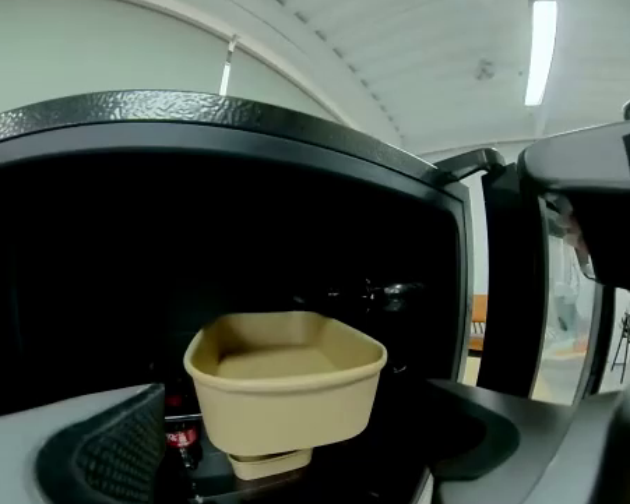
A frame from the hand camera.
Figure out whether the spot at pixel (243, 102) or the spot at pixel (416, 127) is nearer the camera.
spot at pixel (243, 102)
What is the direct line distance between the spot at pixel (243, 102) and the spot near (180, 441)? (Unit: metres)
0.43
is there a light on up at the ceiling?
yes, there is
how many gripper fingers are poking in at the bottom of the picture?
two of them
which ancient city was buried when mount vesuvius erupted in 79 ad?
pompeii was buried by that eruption, along with nearby herculaneum.
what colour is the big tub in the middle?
the tub is a beige, tan sort of colour.
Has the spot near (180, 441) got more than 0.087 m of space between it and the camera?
yes
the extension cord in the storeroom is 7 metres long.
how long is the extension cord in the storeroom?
the extension cord is 7 metres long.
